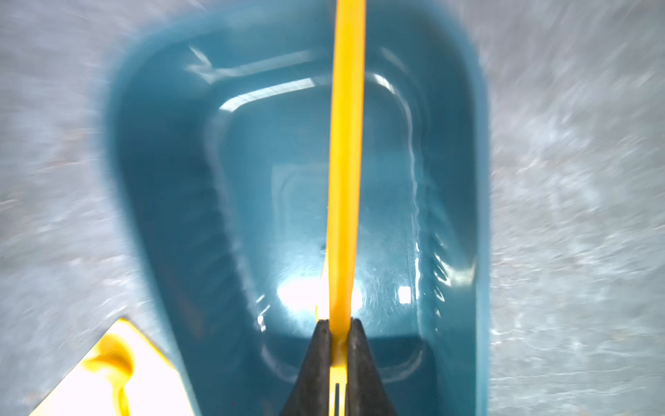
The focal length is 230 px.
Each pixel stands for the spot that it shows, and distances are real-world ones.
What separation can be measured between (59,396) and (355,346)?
37.8 centimetres

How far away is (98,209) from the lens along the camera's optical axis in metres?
0.19

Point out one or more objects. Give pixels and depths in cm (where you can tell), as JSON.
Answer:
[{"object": "orange fork", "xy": [344, 162]}, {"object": "dark blue tub", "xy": [162, 180], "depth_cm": 13.1}]

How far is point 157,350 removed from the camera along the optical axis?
21.8 centimetres

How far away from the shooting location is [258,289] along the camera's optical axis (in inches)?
7.41

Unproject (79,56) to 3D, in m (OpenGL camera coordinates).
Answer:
(-0.176, 0.092, -0.160)

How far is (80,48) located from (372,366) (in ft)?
0.82

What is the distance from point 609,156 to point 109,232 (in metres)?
0.36

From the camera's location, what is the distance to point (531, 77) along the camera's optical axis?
135 mm

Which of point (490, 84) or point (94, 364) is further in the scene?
point (94, 364)

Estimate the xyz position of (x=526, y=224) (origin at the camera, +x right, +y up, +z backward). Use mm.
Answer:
(126, -15, -155)

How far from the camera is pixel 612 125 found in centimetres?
13.6

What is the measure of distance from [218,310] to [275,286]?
4.2cm

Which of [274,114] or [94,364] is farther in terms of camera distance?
[94,364]

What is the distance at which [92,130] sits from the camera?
172 mm

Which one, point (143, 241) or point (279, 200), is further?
point (279, 200)

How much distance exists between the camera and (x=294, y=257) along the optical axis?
0.581ft

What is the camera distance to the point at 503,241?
159 millimetres
